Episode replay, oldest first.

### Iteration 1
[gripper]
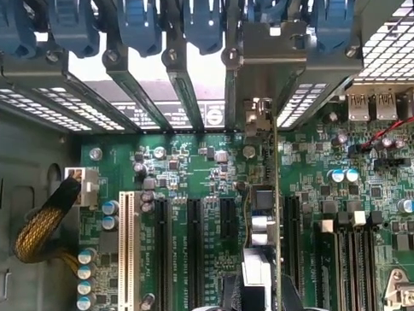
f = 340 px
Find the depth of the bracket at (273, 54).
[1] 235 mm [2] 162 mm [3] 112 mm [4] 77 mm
[3] 112 mm
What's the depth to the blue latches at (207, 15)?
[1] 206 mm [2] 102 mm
[2] 102 mm
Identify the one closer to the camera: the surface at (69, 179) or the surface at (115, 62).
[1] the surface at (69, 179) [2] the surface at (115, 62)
[2] the surface at (115, 62)
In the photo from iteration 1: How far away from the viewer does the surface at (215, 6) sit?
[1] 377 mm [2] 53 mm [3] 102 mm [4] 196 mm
[3] 102 mm
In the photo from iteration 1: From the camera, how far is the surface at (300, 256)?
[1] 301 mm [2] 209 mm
[2] 209 mm

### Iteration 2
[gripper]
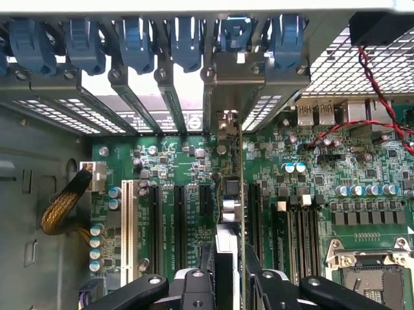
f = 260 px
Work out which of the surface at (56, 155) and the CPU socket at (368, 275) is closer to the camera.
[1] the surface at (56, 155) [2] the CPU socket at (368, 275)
[1] the surface at (56, 155)
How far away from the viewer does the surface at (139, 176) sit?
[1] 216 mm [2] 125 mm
[1] 216 mm
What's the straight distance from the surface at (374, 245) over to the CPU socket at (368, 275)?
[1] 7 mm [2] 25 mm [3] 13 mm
[2] 25 mm
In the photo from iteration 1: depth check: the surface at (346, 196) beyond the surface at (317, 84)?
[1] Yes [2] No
[1] Yes
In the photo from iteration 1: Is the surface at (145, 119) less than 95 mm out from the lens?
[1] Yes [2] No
[2] No

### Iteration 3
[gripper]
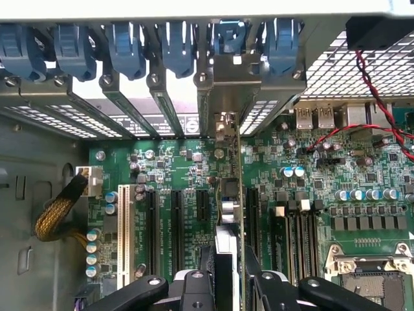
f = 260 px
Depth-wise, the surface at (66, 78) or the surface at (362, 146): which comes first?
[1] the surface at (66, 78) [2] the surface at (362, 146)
[1] the surface at (66, 78)
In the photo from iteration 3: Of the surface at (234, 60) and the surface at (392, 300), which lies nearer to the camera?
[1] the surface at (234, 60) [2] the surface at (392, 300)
[1] the surface at (234, 60)

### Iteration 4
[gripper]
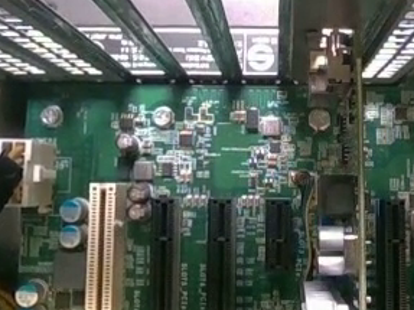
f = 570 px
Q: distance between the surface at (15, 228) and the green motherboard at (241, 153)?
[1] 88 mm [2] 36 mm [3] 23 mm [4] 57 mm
[1] 88 mm
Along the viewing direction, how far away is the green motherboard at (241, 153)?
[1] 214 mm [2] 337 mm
[1] 214 mm
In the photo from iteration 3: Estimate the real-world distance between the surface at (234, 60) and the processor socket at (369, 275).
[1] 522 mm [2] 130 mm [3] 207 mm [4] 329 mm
[3] 207 mm
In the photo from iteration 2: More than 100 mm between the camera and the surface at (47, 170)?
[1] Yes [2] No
[1] Yes
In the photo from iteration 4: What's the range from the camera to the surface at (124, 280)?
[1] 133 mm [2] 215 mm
[2] 215 mm
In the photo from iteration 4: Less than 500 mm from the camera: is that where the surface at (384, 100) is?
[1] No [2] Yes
[2] Yes
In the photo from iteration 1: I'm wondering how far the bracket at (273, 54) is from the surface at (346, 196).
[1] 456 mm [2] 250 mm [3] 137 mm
[3] 137 mm
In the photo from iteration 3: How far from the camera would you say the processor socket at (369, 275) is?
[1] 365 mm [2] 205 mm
[2] 205 mm
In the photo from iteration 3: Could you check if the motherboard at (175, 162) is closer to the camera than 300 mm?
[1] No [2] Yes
[2] Yes
